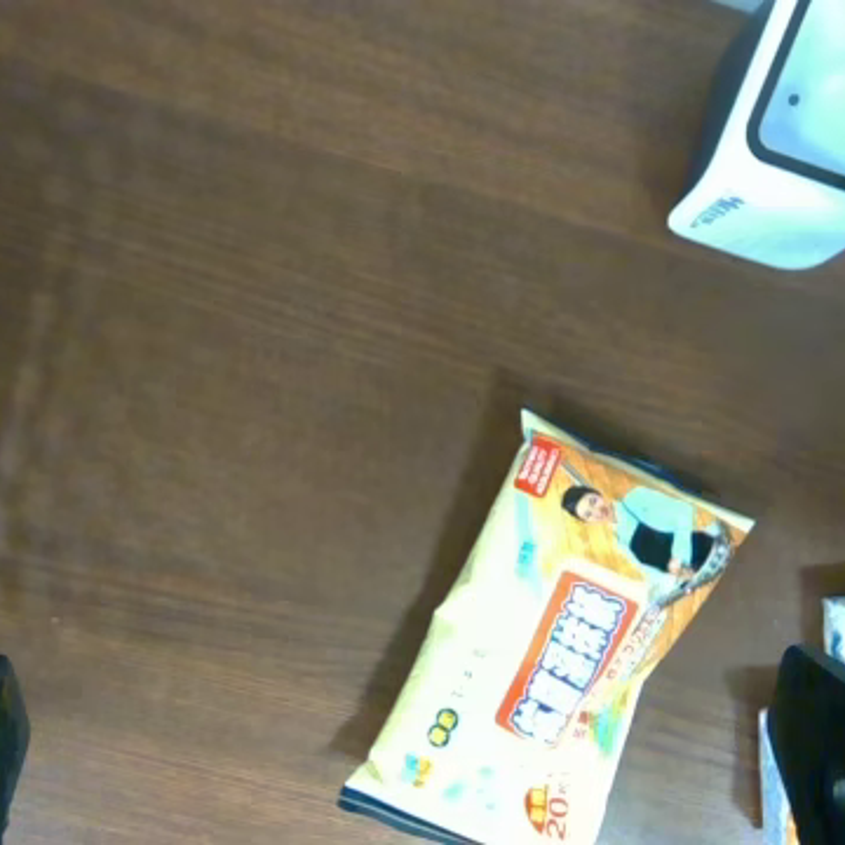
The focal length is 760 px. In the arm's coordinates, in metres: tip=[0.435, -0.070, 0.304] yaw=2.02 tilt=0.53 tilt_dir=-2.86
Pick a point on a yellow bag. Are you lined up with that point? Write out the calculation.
Yellow bag: pixel (592, 573)
Spot straight below the gripper: (345, 523)
Offset right in the image ≈ 0.118 m
Offset up in the image ≈ -0.020 m
Image right, in the arm's axes = (cos(yaw), sin(yaw)) = (cos(2.02), sin(2.02)) = (-0.434, 0.901)
Image up, in the arm's axes = (-sin(yaw), cos(yaw)) = (-0.901, -0.434)
Move = offset right × image right + offset up × image up = 0.118 × (-0.434, 0.901) + (-0.020) × (-0.901, -0.434) = (-0.033, 0.115) m
Target = tip + move = (0.435, -0.070) + (-0.033, 0.115) = (0.402, 0.045) m
Length of the move = √((-0.033)² + 0.115²) = 0.120 m
Lined up (within 0.02 m)? 0.120 ≥ 0.02, so no
